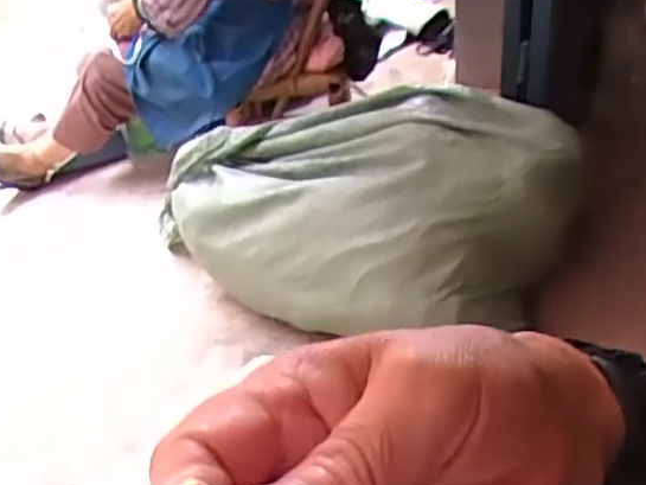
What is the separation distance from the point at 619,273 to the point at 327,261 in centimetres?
63.9

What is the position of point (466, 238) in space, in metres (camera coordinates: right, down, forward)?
(0.222, -0.005, 1.186)

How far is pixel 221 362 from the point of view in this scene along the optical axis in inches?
56.28

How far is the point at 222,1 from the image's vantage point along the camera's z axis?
169.2 cm

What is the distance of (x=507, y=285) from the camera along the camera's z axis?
1301mm

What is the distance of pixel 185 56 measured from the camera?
5.729 ft

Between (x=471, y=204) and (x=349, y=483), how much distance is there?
1.047 metres

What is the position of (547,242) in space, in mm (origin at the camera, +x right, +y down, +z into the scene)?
(383, 0, 1304)

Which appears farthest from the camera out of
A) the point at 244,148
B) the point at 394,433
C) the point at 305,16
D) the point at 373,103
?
the point at 305,16

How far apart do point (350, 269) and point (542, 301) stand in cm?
40.5

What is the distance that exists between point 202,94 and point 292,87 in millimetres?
203

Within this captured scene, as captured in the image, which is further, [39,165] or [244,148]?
[39,165]

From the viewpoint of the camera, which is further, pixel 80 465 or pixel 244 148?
pixel 244 148

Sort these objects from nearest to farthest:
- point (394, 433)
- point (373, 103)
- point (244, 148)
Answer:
point (394, 433) < point (373, 103) < point (244, 148)

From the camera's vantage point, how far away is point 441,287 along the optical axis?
48.56 inches

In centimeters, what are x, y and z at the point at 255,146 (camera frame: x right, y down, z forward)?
(-12.7, -18.0, 146.6)

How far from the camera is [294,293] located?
4.340ft

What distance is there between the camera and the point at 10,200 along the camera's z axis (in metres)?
2.086

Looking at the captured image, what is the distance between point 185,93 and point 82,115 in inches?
10.71

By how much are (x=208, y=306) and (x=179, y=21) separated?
64.6cm

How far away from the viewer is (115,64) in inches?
69.43

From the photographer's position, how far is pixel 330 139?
53.44 inches
